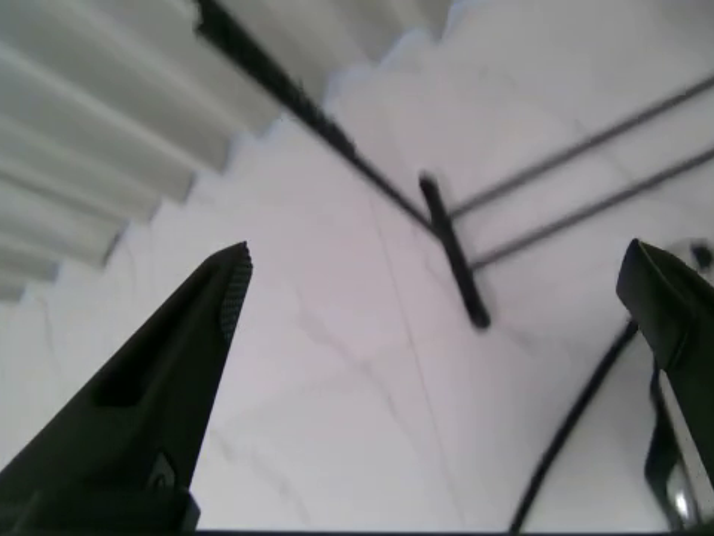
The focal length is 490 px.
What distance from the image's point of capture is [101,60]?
1.230 metres

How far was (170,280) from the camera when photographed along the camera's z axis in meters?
1.550

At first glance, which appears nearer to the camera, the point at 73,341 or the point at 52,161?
the point at 52,161

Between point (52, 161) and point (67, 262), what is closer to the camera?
point (52, 161)

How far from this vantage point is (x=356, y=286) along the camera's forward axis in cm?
122.9

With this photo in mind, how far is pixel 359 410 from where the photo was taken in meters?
1.132

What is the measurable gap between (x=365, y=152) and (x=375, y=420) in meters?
0.700

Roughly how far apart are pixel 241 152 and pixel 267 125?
0.124 meters

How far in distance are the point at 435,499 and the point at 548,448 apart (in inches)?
10.21

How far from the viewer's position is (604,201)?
97.2 centimetres

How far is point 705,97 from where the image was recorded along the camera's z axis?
92.8cm

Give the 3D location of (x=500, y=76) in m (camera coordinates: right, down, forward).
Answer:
(0.359, -0.479, 1.190)

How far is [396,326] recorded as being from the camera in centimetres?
114.0

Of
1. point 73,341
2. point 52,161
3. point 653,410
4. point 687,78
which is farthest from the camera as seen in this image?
point 73,341

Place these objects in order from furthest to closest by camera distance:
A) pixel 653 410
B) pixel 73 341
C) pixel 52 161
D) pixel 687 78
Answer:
1. pixel 73 341
2. pixel 52 161
3. pixel 687 78
4. pixel 653 410

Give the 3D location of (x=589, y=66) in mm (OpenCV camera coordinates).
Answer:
(537, -466, 1078)

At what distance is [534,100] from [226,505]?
1.249m

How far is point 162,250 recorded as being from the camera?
5.292ft

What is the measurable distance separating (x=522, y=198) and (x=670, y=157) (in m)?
0.302

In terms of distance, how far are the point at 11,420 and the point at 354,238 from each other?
140.7cm

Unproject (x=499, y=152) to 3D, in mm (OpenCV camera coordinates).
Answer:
(337, -274, 1133)

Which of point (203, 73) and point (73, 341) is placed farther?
point (73, 341)

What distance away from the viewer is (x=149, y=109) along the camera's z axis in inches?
53.92
